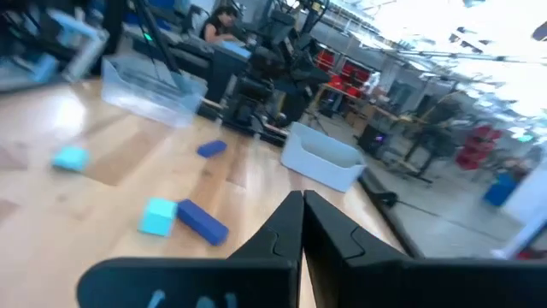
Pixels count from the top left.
What move in the plane at right angles to the fingers makes the tool tip face the cyan cube at column 158, row 216 head-on?
5.5 inches left; 4.4 inches down

how far is the hand from the blue bar at column 202, row 222 at the finger tips
approx. 10.3 inches

How far should the end effector advance along its axis to be level with the cyan cube at column 158, row 216?
approx. 6.4 inches

